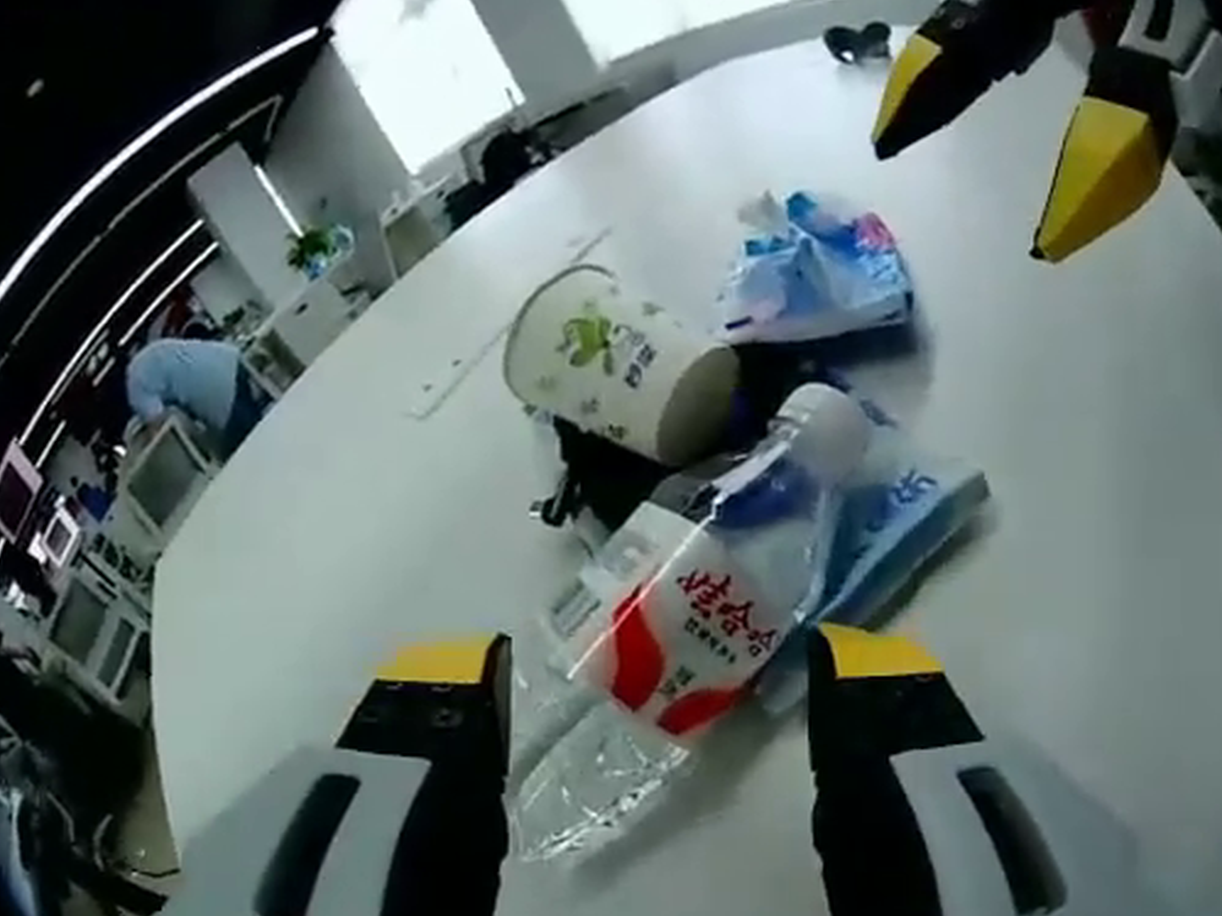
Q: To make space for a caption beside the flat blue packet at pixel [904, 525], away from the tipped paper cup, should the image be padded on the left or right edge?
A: right
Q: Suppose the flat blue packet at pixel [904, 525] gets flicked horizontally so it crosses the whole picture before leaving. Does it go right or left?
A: left
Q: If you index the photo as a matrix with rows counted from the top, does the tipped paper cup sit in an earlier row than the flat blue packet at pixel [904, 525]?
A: yes
